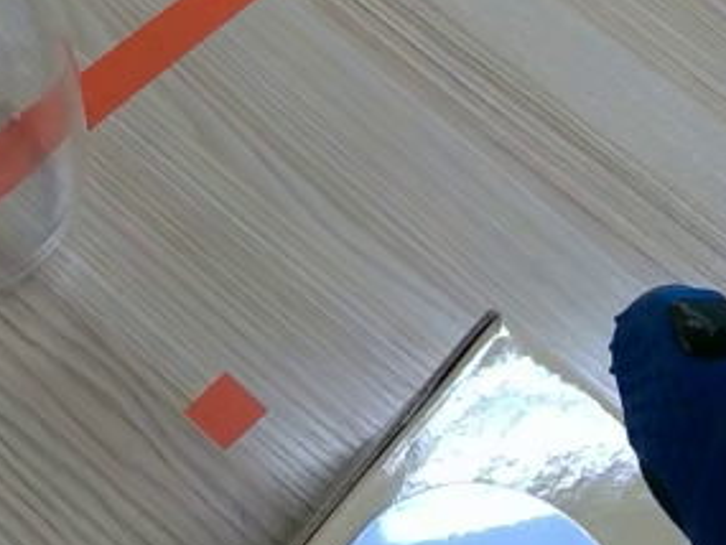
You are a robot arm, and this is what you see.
Query: depth check: the point at column 411, row 490 beyond the point at column 546, row 154?
Result: no
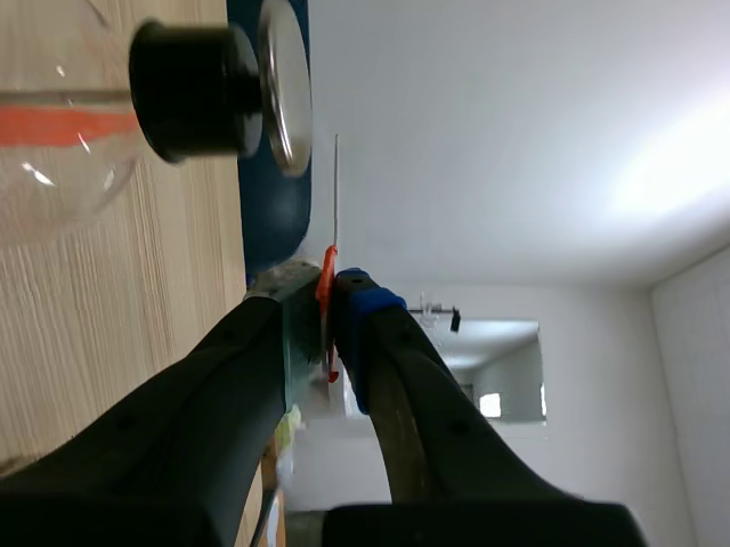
Query: depth check: the point at column 603, row 214 beyond the point at column 152, row 219?
Result: yes
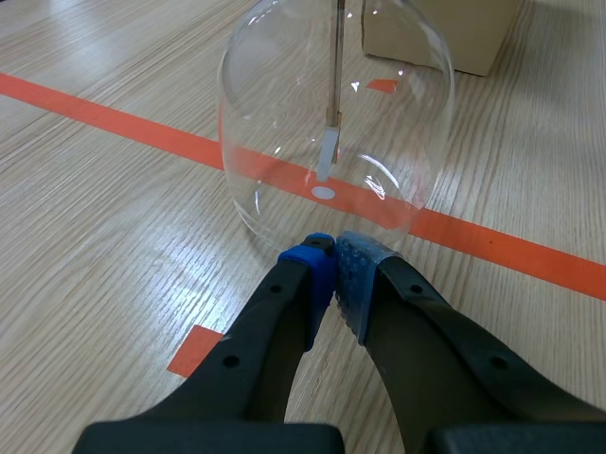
Query: depth check: the point at column 275, row 397 beyond the point at column 173, row 130?
Result: no
